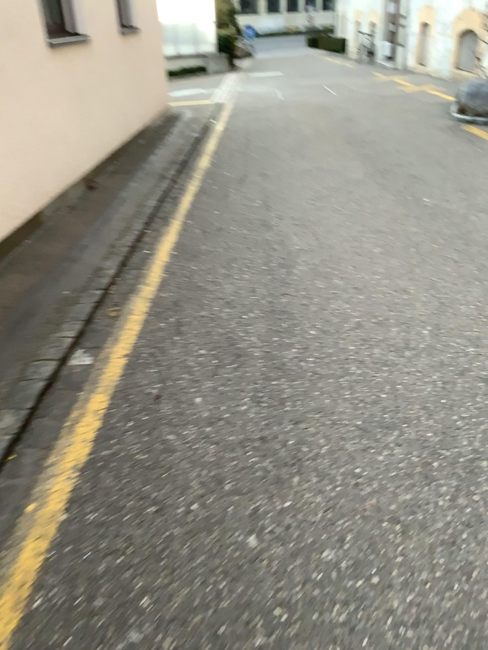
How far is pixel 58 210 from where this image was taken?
4.31 m

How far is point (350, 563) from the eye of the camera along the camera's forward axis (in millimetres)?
1427

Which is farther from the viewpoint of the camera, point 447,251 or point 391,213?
point 391,213

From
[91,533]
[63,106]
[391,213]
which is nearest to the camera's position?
[91,533]

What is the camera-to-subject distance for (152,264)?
3514 mm

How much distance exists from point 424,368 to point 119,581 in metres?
1.41

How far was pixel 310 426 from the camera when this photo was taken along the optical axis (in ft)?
6.39

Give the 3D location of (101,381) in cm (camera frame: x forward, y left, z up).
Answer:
(231, 60, -27)

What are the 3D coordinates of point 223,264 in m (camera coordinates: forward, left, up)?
(3.42, 0.12, 0.34)

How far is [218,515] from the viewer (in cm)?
161

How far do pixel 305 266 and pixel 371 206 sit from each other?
131 cm

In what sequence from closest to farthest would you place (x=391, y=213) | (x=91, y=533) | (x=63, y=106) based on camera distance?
(x=91, y=533) → (x=391, y=213) → (x=63, y=106)

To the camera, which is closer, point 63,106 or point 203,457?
point 203,457

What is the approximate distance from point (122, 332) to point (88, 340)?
0.54 feet

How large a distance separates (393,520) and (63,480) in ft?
3.46

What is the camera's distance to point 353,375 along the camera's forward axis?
2.21m

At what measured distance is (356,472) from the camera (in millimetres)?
1728

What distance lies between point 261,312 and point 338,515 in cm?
137

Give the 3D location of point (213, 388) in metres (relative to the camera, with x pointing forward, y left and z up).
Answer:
(2.21, 0.12, -0.29)

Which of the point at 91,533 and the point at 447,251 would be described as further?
the point at 447,251

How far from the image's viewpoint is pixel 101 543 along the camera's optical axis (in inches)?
61.1

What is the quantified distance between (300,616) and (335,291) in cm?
188

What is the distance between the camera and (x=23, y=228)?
371cm
